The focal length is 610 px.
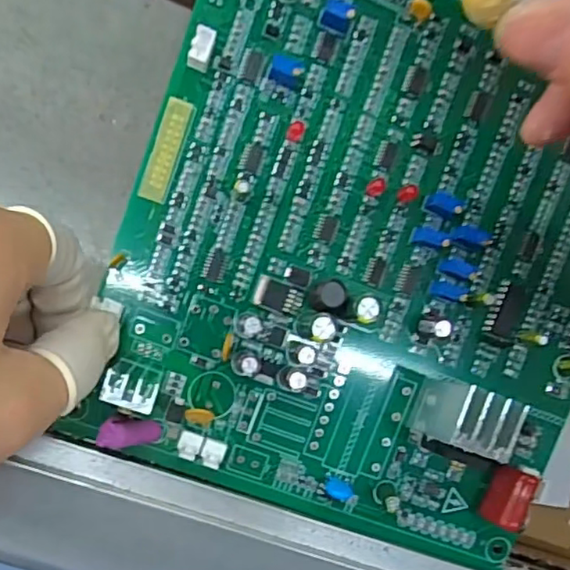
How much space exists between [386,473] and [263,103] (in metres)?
0.137

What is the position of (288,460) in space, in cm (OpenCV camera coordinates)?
(0.1, 6.5, 21.5)

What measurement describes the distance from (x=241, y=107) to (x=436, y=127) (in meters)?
0.068

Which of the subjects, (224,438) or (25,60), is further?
(25,60)

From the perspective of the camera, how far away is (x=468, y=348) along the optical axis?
227 mm

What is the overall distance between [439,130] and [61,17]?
193 millimetres

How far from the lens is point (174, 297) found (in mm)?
212

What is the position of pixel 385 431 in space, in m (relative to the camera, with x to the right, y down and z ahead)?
(0.037, 0.055, 0.222)

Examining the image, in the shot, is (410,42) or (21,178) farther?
(21,178)

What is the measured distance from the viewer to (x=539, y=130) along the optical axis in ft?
0.629

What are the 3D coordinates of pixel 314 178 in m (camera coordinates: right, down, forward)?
(0.009, -0.035, 0.220)

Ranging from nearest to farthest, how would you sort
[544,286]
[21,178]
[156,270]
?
[156,270], [544,286], [21,178]

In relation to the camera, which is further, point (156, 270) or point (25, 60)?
point (25, 60)

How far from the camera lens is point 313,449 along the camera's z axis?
0.711ft

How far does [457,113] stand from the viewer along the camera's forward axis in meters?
0.230

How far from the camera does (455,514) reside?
225mm

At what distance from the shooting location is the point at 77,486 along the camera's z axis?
0.635 feet

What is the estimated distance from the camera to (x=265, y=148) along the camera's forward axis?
219mm

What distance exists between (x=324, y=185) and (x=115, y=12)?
161 millimetres

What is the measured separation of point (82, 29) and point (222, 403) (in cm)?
20.4

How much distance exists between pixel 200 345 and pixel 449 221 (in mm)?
98

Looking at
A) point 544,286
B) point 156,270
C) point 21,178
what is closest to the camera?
point 156,270

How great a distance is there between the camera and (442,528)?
22.4 cm
